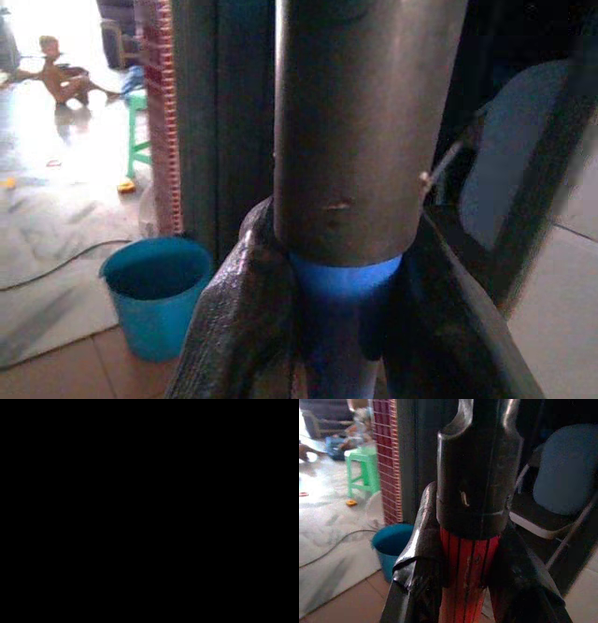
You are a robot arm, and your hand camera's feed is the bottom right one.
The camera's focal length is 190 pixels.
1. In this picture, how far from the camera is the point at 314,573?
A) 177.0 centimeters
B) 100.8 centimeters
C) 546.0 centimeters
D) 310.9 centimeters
B
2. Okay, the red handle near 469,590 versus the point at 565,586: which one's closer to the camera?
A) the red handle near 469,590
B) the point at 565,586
A
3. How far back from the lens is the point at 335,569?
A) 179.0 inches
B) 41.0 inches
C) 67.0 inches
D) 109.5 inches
B
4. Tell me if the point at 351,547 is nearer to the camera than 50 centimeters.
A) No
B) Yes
A
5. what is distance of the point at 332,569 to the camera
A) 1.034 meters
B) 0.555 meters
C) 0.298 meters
A
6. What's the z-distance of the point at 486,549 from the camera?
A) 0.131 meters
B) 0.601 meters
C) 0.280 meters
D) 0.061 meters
D
